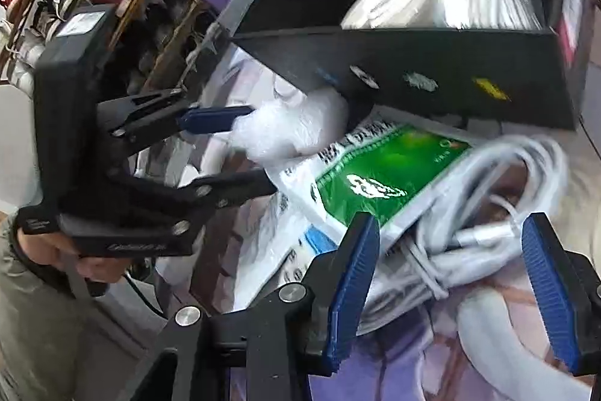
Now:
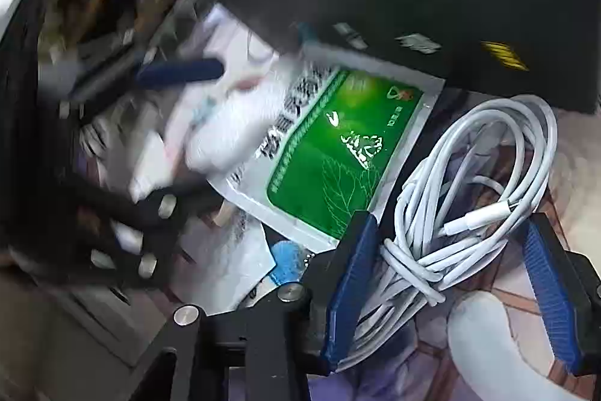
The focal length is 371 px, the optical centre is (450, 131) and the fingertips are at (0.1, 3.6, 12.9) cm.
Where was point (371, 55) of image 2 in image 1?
[382, 93]
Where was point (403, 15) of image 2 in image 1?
[406, 61]
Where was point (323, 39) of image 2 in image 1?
[340, 80]
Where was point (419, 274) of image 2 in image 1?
[430, 272]
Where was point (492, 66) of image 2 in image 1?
[482, 97]
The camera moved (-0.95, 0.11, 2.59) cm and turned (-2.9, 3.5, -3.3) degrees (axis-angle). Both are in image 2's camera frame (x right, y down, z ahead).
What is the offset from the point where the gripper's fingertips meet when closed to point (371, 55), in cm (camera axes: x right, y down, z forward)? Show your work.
Match in image 1: (382, 93)
Lens distortion: small
Corrected for the turn = (382, 93) rotated by (2.9, -3.5, 3.3) degrees = (361, 69)
Shift in y = 69 − 55 = 14 px
Pixels from centre = 69 − 131 = -62 px
Depth = (focal length × move down − pixels from centre × move ahead) ÷ shift = (371 × 0.11 − (-62) × 2.59) ÷ 14 = (40.81 − (-160.58)) ÷ 14 = 201.39 ÷ 14 = 14.4 cm
Right of the camera = (x − centre x) × depth ÷ focal length = (371 − 450) × 14.4 ÷ 371 = -3.1 cm
Down from the camera = (y − centre y) × depth ÷ focal length = (55 − 131) × 14.4 ÷ 371 = -2.9 cm
Offset = (right, down, depth) − fingertips = (-3.1, -2.9, 14.4) − (0.1, 3.6, 12.9) = (-3.2, -6.5, 1.5) cm
Between the fingers? no
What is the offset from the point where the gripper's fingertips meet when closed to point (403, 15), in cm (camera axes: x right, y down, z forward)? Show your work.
Match in image 1: (406, 61)
Lens distortion: too large to triangulate
Depth by eye ≈ 11.3 cm
Right of the camera ≈ -1.5 cm
Down from the camera ≈ -3.7 cm
Offset = (right, down, depth) − fingertips = (-1.5, -3.7, 11.3) − (0.1, 3.6, 12.9) = (-1.6, -7.3, -1.6) cm
Between the fingers? no
